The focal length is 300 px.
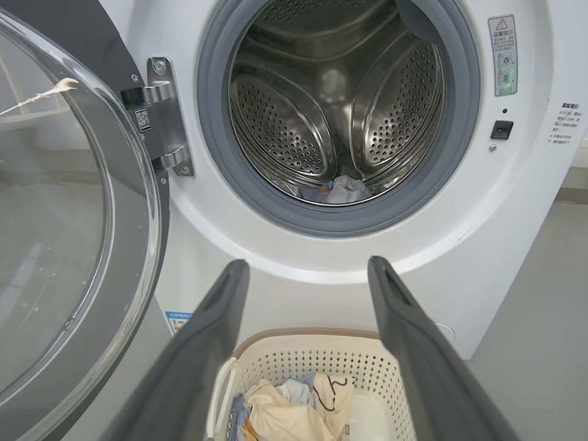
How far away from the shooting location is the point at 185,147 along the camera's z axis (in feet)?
1.19

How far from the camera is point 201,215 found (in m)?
0.42

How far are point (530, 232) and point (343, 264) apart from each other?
25.6cm

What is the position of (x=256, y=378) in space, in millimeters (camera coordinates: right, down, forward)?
(-57, 245, 474)

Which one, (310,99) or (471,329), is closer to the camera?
(471,329)

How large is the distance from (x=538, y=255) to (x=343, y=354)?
2.346 ft

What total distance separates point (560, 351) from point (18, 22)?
88.5 cm

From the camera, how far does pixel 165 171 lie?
34.4 centimetres

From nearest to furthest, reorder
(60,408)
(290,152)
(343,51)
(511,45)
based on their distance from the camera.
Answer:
(60,408) → (511,45) → (343,51) → (290,152)

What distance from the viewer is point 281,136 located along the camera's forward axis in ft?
2.20

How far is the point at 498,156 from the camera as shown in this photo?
1.108 feet

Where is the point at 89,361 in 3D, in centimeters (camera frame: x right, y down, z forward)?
(-13.8, 9.5, 21.0)

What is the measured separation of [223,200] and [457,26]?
0.33 m

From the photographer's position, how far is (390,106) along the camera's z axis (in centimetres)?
59.6

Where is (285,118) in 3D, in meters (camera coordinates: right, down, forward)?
(-0.018, -0.221, 0.654)

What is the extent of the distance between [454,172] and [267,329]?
1.253 ft

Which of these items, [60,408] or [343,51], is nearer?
[60,408]

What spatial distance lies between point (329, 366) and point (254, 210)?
29.2 cm

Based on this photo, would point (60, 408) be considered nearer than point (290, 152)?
Yes

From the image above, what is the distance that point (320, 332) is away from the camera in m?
0.48

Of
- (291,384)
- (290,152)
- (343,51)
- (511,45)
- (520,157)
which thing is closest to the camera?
(511,45)

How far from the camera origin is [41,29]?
193mm

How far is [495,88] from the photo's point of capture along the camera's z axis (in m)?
0.30
